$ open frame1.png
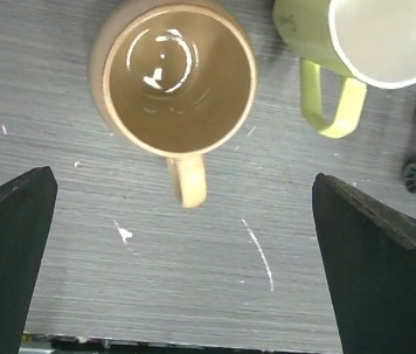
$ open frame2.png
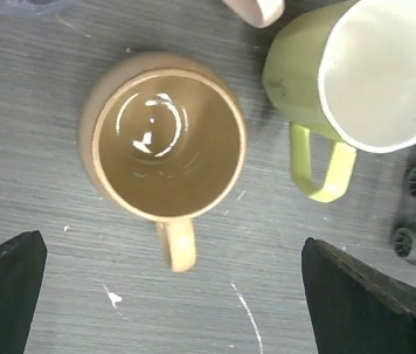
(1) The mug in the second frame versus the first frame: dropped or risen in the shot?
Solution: Dropped.
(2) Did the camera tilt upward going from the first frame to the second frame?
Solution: Yes.
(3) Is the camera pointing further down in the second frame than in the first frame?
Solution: No.
